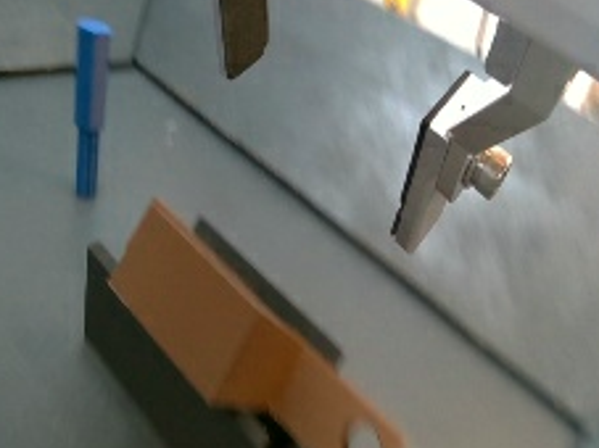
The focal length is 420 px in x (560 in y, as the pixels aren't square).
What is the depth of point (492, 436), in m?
0.283
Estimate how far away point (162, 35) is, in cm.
52.8
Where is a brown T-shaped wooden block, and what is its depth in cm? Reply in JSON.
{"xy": [220, 336], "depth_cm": 15.0}
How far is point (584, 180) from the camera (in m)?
0.365
